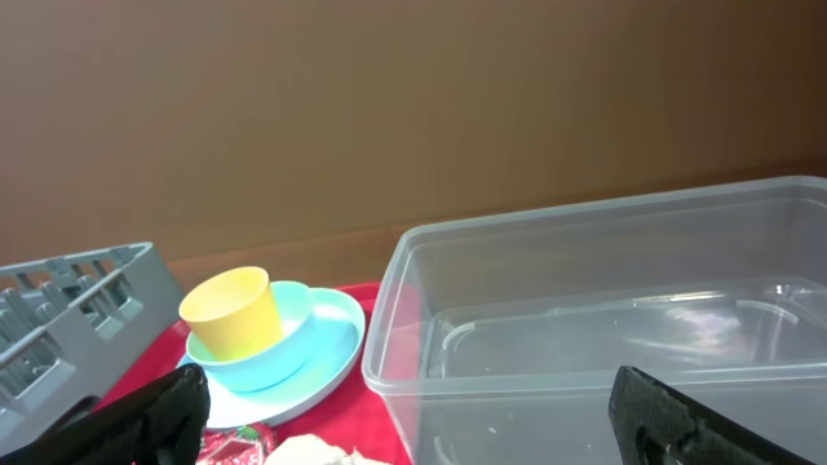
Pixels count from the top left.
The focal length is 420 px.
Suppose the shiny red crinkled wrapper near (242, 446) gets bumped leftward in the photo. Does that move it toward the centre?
No
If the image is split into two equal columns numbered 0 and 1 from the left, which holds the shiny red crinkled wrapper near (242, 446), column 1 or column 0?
Column 0
